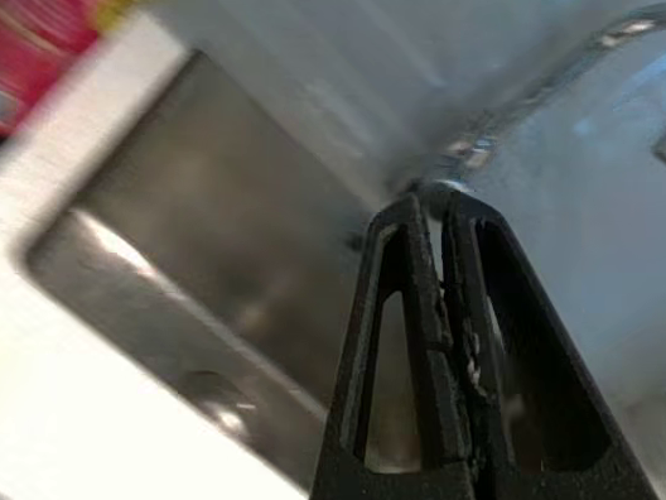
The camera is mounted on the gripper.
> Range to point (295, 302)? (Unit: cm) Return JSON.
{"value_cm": 56.5}
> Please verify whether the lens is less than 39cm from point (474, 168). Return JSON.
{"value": false}
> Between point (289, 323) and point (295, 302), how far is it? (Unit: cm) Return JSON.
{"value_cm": 2.2}
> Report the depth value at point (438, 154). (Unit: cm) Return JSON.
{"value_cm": 77.4}
